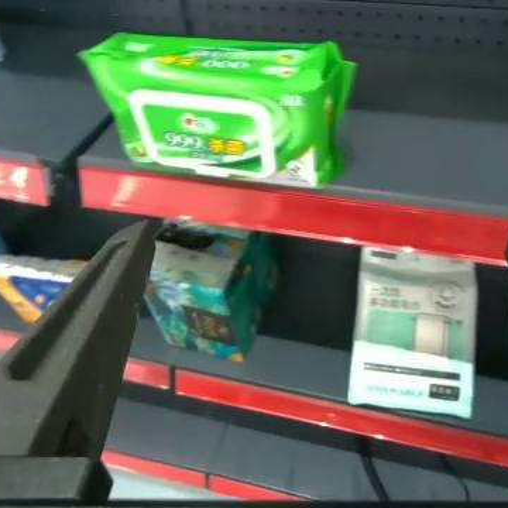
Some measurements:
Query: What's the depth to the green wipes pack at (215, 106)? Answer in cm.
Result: 33.1
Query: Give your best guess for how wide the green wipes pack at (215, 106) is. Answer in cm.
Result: 10.4
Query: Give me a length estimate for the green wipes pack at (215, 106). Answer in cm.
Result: 17.8
